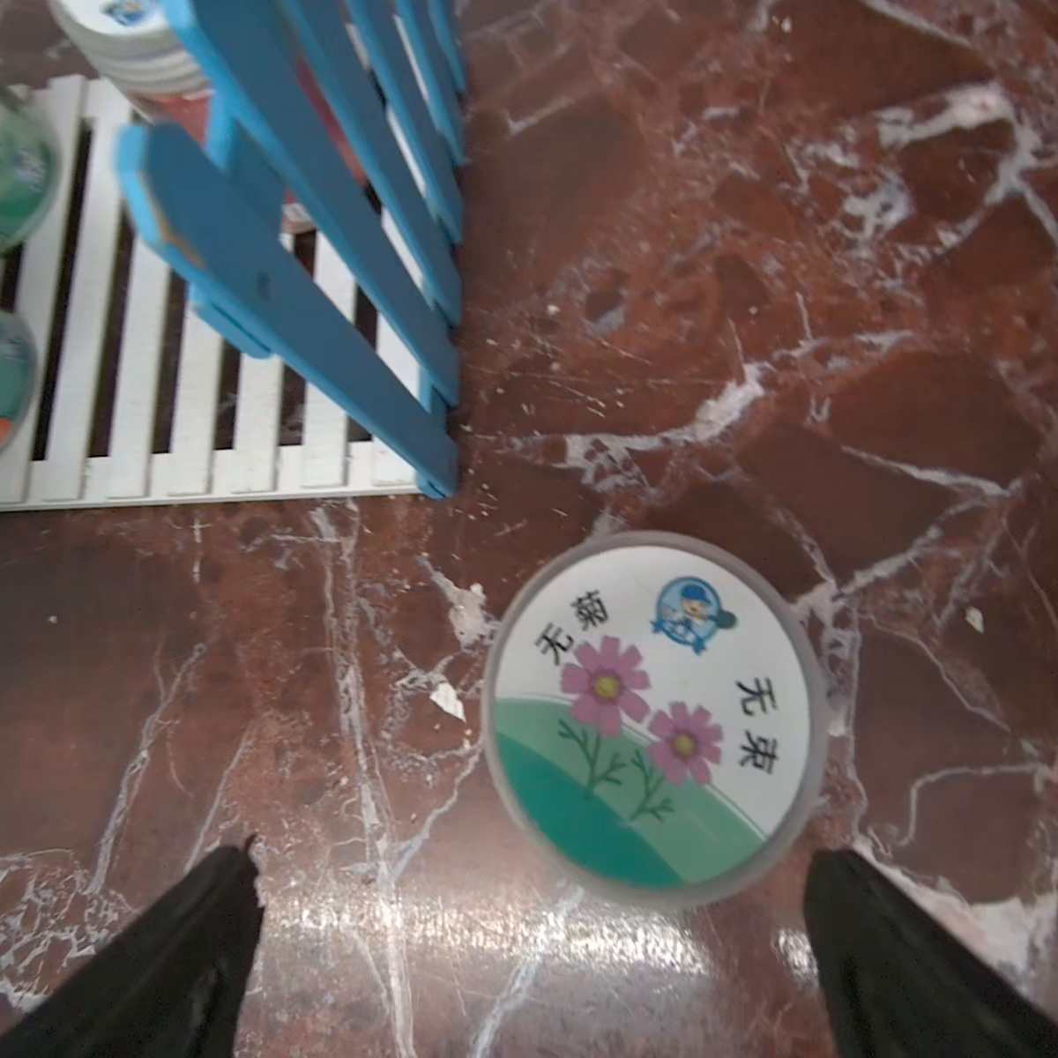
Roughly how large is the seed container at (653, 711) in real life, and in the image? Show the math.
Actual size ≈ 8.3 cm
Edges: (488, 669), (824, 769)
Apparent size = √((824 - 488)² + (769 - 669)²) = 351 px
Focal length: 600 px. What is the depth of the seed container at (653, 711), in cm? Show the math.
Distance = focal length × actual size / apparent size = 600 × 8.3 / 351 = 14.2 cm
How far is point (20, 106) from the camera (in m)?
0.284
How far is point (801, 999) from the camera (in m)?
0.205
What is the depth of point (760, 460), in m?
0.237
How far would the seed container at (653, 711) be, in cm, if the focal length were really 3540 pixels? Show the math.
Distance = focal length × actual size / apparent size = 3540 × 8.3 / 351 = 83.7 cm
